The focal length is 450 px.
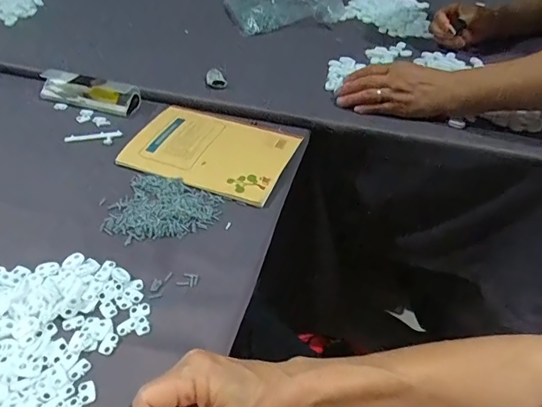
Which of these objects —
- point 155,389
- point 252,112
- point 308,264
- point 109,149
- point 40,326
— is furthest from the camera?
point 308,264

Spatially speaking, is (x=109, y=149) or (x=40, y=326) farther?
(x=109, y=149)

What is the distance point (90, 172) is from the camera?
1.869 feet

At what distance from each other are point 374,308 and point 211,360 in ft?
2.218

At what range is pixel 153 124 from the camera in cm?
63.8

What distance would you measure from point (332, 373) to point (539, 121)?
1.638 ft

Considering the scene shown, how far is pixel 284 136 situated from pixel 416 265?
1.204 ft

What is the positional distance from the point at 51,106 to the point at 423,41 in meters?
0.675

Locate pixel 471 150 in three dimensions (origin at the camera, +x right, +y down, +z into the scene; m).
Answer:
(0.269, -0.070, 0.597)

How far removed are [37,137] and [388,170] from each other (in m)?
0.508

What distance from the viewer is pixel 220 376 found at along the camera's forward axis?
0.299 metres

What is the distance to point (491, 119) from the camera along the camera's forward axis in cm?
63.0

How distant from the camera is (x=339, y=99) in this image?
0.669m

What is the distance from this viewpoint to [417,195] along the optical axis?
2.292 feet

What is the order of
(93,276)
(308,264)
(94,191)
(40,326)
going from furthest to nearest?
1. (308,264)
2. (94,191)
3. (93,276)
4. (40,326)

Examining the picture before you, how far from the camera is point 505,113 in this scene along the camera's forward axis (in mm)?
615

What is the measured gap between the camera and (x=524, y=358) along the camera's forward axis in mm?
332

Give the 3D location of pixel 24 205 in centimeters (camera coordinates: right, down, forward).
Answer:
(-28.6, 0.2, 51.8)

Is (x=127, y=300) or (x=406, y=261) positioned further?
(x=406, y=261)

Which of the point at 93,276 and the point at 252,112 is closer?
the point at 93,276

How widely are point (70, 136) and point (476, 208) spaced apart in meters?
0.608

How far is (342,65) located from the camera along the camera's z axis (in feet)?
2.510

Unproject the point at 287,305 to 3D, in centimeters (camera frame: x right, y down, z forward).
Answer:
(3.6, 22.6, 98.4)
